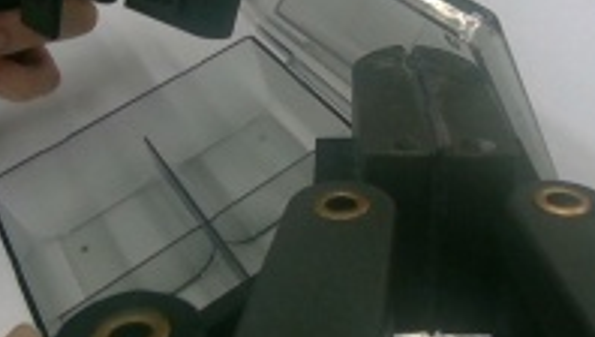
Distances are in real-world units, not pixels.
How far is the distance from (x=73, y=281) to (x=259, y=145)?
9.5cm

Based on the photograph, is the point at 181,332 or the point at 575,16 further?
the point at 575,16

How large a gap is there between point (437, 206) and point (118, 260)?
0.716 feet

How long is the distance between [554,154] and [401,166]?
0.679ft

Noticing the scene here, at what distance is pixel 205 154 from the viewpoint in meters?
0.30

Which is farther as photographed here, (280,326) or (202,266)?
(202,266)

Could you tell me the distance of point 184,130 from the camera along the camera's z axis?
0.28 m

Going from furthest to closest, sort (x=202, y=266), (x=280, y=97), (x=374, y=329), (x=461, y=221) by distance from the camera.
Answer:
(x=280, y=97)
(x=202, y=266)
(x=461, y=221)
(x=374, y=329)

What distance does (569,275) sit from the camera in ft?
0.20

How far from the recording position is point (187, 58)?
1.171 ft

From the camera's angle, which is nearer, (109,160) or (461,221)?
(461,221)

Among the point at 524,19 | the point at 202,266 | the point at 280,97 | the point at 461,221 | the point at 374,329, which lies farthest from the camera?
the point at 524,19

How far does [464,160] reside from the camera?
7.9cm

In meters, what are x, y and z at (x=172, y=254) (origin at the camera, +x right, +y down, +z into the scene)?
(-0.049, 0.034, 0.273)

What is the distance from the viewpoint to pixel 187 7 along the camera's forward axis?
0.764 feet

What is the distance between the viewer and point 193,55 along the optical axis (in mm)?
356

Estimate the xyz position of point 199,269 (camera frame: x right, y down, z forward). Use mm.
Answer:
(-37, 39, 266)

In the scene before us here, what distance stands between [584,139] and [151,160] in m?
0.18

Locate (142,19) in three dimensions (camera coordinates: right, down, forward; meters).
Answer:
(-0.091, -0.089, 0.392)

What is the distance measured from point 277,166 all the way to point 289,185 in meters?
0.01

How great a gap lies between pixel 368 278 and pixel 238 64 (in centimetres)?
22.6

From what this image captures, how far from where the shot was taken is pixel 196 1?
23.1cm

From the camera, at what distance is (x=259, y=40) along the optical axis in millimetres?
269
